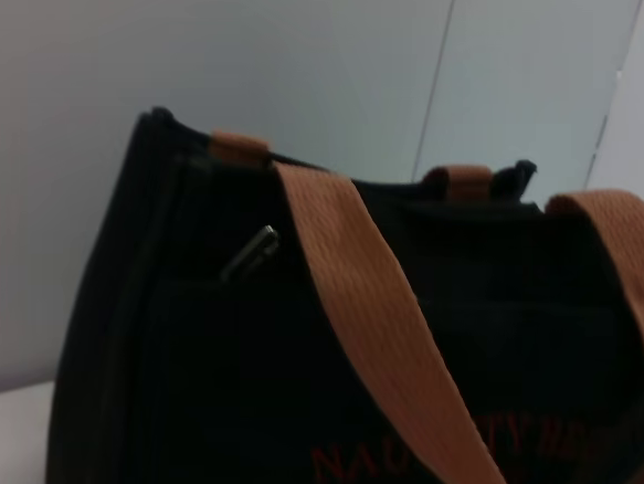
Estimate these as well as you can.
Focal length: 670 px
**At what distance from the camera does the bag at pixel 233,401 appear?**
8.2 inches

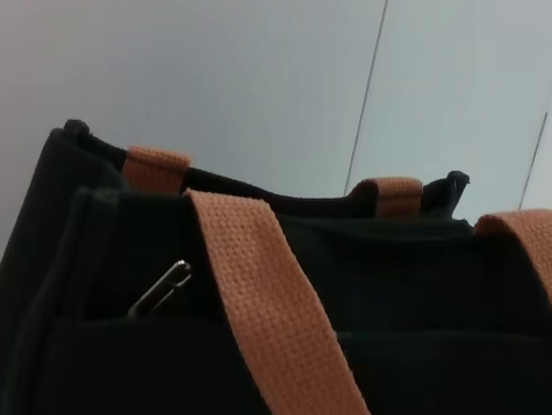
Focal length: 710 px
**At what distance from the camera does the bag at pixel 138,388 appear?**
8.2 inches

